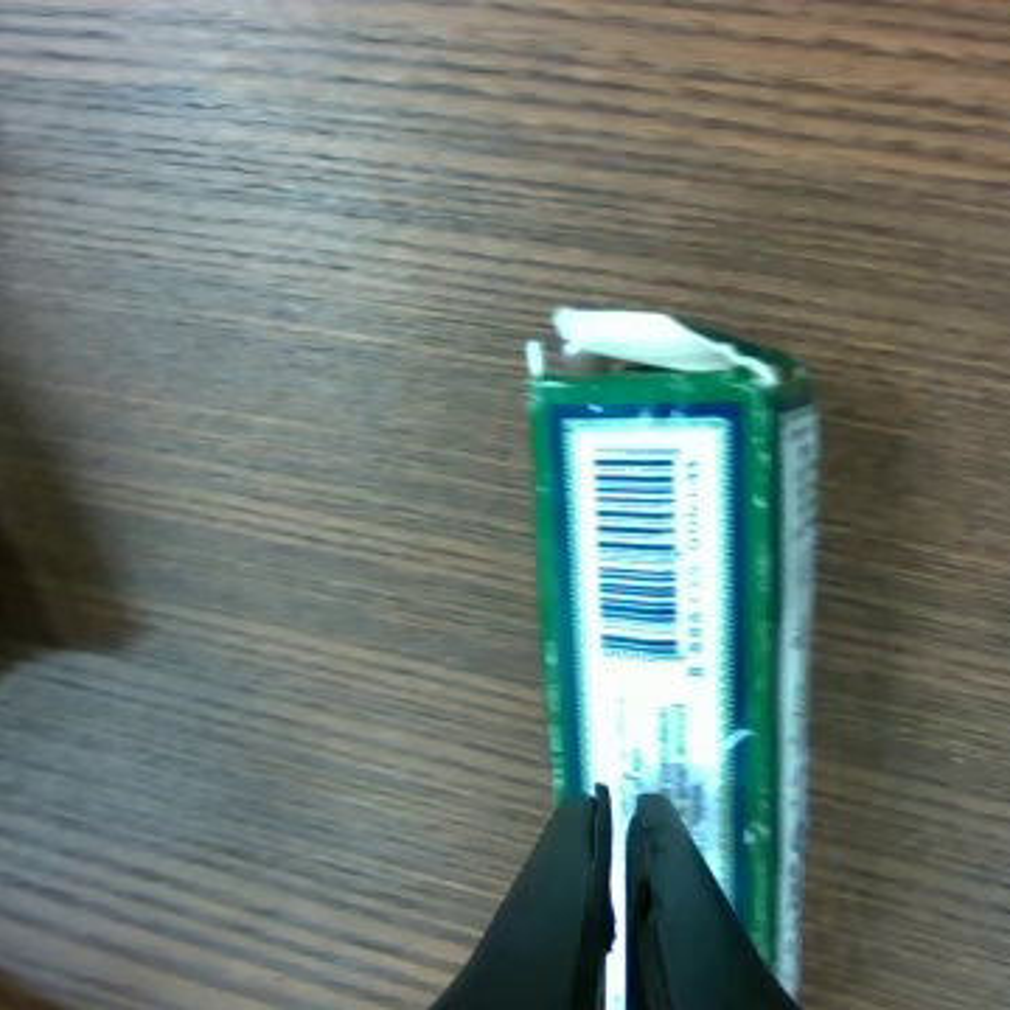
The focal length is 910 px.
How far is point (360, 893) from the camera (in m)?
0.151
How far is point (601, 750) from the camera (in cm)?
10.1
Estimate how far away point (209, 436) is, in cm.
14.3
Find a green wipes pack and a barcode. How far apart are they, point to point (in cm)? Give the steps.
Green wipes pack: at (671, 408), depth ≈ 9.3 cm
Barcode: at (635, 472), depth ≈ 9.4 cm
Offset in the image plane ≈ 0.7 cm
Depth offset = 9.4 − 9.3 = 0.1 cm
Total distance = √(offset in the image plane² + depth offset²) = √(0.7² + 0.1²) = 0.7 cm
